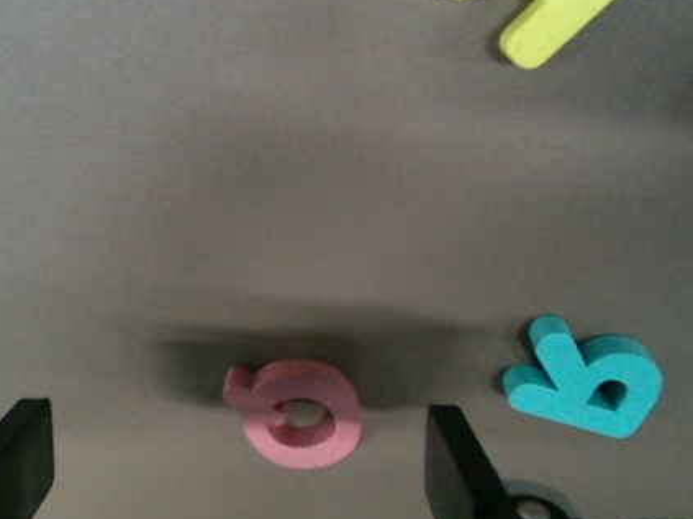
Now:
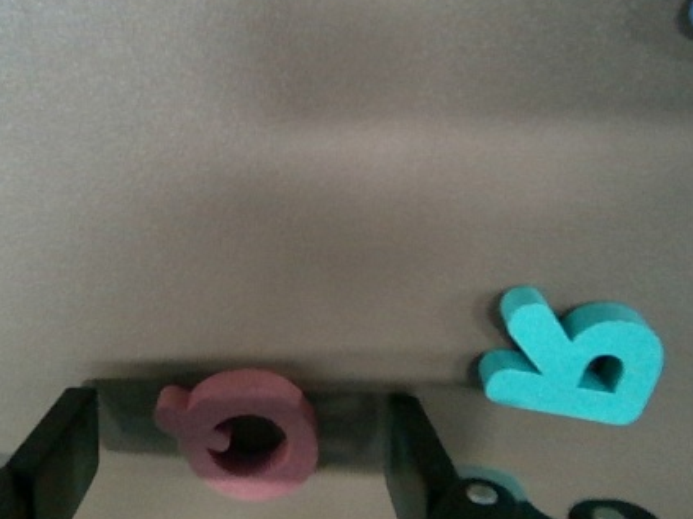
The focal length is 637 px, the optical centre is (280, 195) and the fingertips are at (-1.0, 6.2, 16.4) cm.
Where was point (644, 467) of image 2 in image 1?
[632, 471]
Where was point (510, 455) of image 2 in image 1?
[521, 452]
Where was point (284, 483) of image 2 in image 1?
[328, 456]
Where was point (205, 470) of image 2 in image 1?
[262, 440]
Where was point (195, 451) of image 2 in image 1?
[255, 423]
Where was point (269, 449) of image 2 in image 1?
[317, 426]
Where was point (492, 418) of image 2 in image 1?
[510, 420]
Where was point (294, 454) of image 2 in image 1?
[340, 433]
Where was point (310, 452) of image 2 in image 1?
[353, 433]
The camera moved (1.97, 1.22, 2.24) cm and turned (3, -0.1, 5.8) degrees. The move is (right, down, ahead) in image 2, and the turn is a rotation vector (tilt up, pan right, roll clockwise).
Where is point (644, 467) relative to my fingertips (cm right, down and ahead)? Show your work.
Match in image 1: (632, 471)
Lens distortion: small
Without the rotation = (632, 471) rotated by (-3, 0.1, -5.8) degrees = (670, 473)
Disparity in x = 670 - 644 = 26 px
Pixels from centre = 670 - 280 = 390 px
Depth = (focal length · move right - pixels from centre · move ahead) / disparity = (637 · 1.97 - 390 · 2.24) / 26 = (1254.89 - 873.6) / 26 = 381.29 / 26 = 14.7 cm
Right of the camera ≈ 8.5 cm
Down from the camera ≈ 6.4 cm
From the fingertips = (right, down, depth) - fingertips = (8.5, 6.4, 14.7) - (-1.0, 6.2, 16.4) = (9.5, 0.2, -1.7) cm
If I closed now, would that point be between the fingertips? no
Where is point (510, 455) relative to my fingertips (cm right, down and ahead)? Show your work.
Match in image 1: (521, 452)
Lens distortion: small
Without the rotation = (521, 452) rotated by (-3, 0.1, -5.8) degrees = (555, 465)
Disparity in x = 555 - 510 = 45 px
Pixels from centre = 555 - 280 = 275 px
Depth = (focal length · move right - pixels from centre · move ahead) / disparity = (637 · 1.97 - 275 · 2.24) / 45 = (1254.89 - 616) / 45 = 638.89 / 45 = 14.2 cm
Right of the camera = (x - centre x) · depth / focal length = (510 - 280) · 14.2 / 637 = 5.1 cm
Down from the camera = (y - centre y) · depth / focal length = (455 - 195) · 14.2 / 637 = 5.8 cm
From the fingertips = (right, down, depth) - fingertips = (5.1, 5.8, 14.2) - (-1.0, 6.2, 16.4) = (6.1, -0.4, -2.2) cm
If I closed now, would that point be between the fingertips? no
